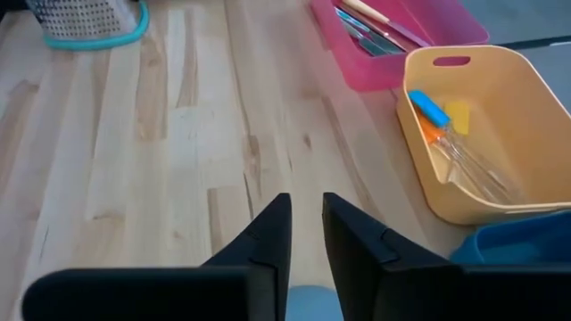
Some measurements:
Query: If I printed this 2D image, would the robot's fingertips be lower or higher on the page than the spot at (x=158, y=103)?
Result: lower
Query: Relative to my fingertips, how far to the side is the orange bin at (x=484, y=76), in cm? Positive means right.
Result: +24.4
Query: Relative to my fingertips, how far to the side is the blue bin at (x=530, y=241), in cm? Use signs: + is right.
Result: +23.9
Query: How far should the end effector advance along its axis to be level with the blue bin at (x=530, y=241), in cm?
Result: 14.9
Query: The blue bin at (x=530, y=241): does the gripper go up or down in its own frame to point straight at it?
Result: down
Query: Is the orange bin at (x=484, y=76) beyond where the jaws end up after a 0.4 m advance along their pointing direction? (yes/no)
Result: no
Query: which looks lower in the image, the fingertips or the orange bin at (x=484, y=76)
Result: the fingertips
